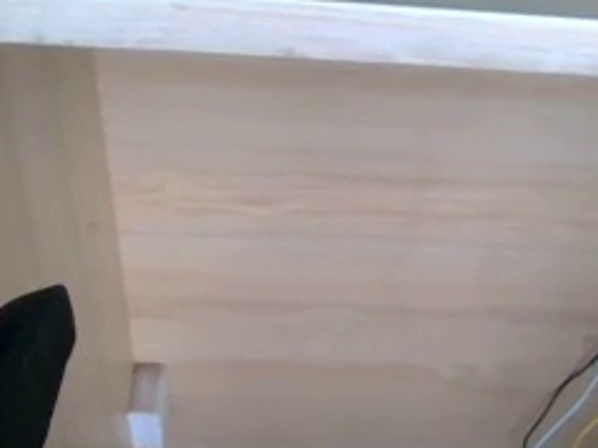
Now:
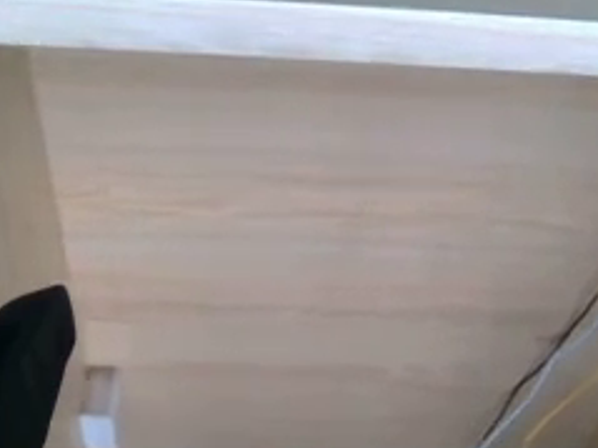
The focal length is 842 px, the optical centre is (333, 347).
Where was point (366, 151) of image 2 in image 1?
[427, 150]
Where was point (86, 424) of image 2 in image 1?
[133, 421]
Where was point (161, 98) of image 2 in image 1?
[226, 97]
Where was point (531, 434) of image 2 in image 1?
[582, 433]
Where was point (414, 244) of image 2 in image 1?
[469, 243]
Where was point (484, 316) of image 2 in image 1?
[534, 316]
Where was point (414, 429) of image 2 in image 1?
[457, 428]
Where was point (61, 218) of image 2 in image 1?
[118, 216]
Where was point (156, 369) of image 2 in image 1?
[204, 366]
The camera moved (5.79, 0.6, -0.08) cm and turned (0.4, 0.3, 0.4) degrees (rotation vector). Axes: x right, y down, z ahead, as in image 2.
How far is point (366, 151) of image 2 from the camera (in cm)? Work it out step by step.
In image 1: (427, 150)
Lens distortion: small
Corrected for the turn = (427, 150) rotated by (-0.4, -0.3, -0.4) degrees = (421, 156)
Shift in x = 421 - 366 = 55 px
Pixels from centre = 421 - 333 = 88 px
Depth = (focal length * move right - pixels from centre * move ahead) / shift = (842 * 5.79 - 88 * (-0.08)) / 55 = (4875.18 - (-7.04)) / 55 = 4882.22 / 55 = 88.8 cm
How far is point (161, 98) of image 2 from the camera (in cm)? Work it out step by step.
In image 1: (226, 97)
Lens distortion: small
Corrected for the turn = (226, 97) rotated by (-0.4, -0.3, -0.4) degrees = (220, 104)
Shift in x = 220 - 161 = 59 px
Pixels from centre = 220 - 333 = -113 px
Depth = (focal length * move right - pixels from centre * move ahead) / shift = (842 * 5.79 - (-113) * (-0.08)) / 59 = (4875.18 - 9.04) / 59 = 4866.14 / 59 = 82.5 cm
